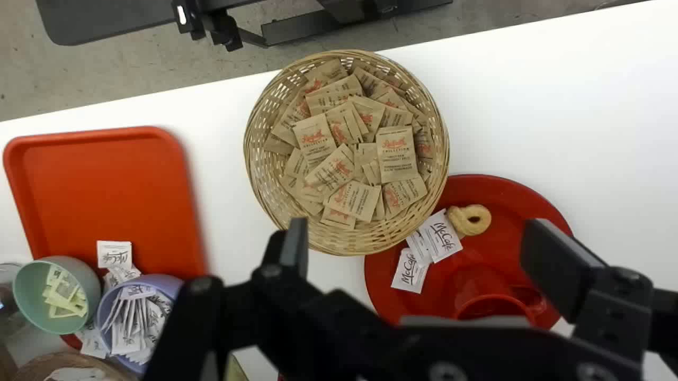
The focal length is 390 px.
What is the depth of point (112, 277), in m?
0.594
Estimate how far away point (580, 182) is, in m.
0.472
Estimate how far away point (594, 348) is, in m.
0.078
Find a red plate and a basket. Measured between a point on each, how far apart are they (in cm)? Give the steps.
Red plate: at (514, 202), depth ≈ 48.5 cm
Basket: at (375, 236), depth ≈ 46.1 cm
Offset in the image plane ≈ 18.0 cm
Depth offset = 48.5 - 46.1 = 2.4 cm
Straight-line distance = sqrt(offset in the image plane^2 + depth offset^2) = sqrt(18.0^2 + 2.4^2) = 18.2 cm
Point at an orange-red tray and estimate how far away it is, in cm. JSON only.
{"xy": [99, 183], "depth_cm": 56.4}
